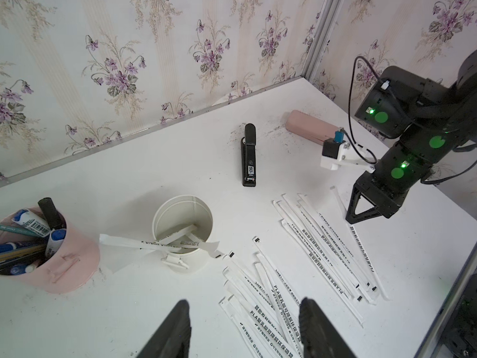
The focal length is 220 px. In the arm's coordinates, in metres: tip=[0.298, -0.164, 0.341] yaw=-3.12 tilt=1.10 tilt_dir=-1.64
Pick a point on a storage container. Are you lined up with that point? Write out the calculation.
Storage container: pixel (179, 210)
Spot straight below the gripper: (217, 343)
Gap right in the picture ≈ -0.085 m
Gap up in the picture ≈ 0.179 m
Picture right, in the arm's axes = (cos(yaw), sin(yaw)) = (cos(-3.12), sin(-3.12)) = (-1.000, -0.022)
Picture up, in the arm's axes = (-sin(yaw), cos(yaw)) = (0.022, -1.000)
Move = gap right · picture right + gap up · picture up = -0.085 · (-1.000, -0.022) + 0.179 · (0.022, -1.000) = (0.089, -0.177) m
Target = tip + move = (0.298, -0.164) + (0.089, -0.177) = (0.387, -0.341) m
Length of the move = √(0.089² + (-0.177)²) = 0.198 m
Lined up (within 0.02 m)? 0.198 ≥ 0.02, so no
